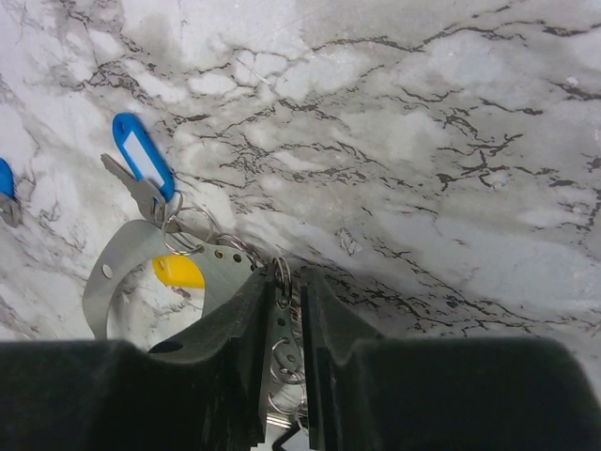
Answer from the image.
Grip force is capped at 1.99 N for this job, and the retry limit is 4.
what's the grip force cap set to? The grip force cap is 1.99 N.
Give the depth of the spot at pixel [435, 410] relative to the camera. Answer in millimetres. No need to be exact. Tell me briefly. Approximately 29 millimeters.
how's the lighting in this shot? fairly dim and soft, darker toward the bottom
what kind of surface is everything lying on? white marble-look surface with grey veins
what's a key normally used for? opening and closing locks
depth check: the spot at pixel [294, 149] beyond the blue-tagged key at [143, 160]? no
